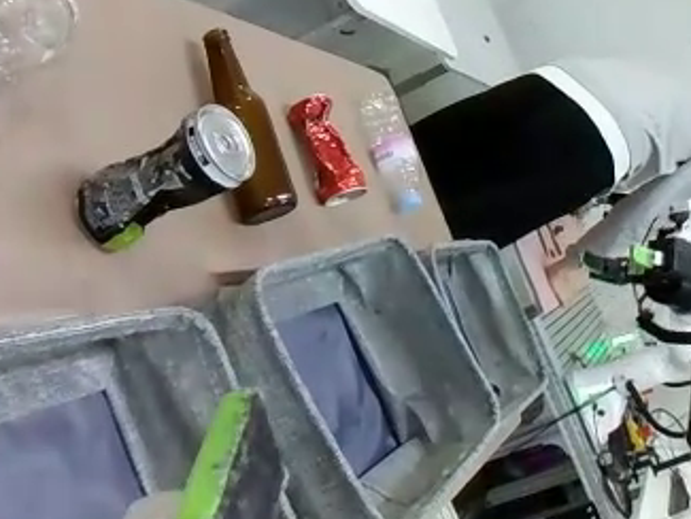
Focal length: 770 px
3D distance between pixel [483, 509] and pixel [137, 75] (centimetres) = 207.0
pixel [483, 509] camera distance (centimetres) = 237.2
more distant: pixel [120, 447] or pixel [638, 481] = pixel [638, 481]
lens-to-pixel [411, 147] distance (centimetres) = 118.1
relative depth pixel [545, 437] wrt pixel [113, 379] (centimetres) = 153.5
pixel [137, 75] distance from lens (centimetres) = 64.4
dist pixel [411, 147] to pixel [545, 437] (centimetres) = 115.8
pixel [120, 447] to pixel [113, 379] dist (centimetres) = 4.4
